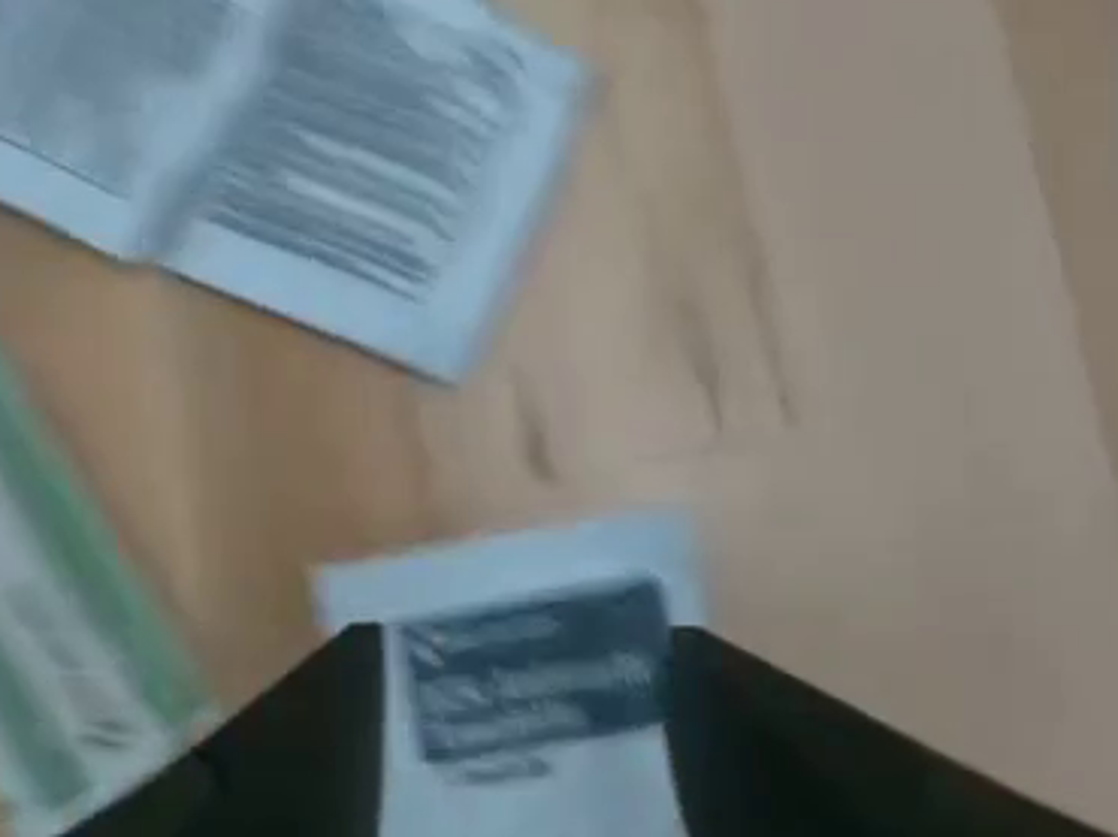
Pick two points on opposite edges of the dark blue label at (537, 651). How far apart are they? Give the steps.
Actual span ≈ 2.0 cm
Opposite edges: (528, 604), (554, 740)
Span in pixels = √((554 - 528)² + (740 - 604)²) = 138 px
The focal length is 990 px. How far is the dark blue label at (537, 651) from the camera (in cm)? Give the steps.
Distance = focal length × actual span / span in pixels = 990 × 2.0 / 138 = 14.3 cm
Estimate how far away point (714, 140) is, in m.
0.153
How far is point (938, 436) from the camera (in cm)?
14.7
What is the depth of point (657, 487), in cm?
14.6
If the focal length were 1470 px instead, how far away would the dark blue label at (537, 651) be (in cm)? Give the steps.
Distance = focal length × actual span / span in pixels = 1470 × 2.0 / 138 = 21.3 cm
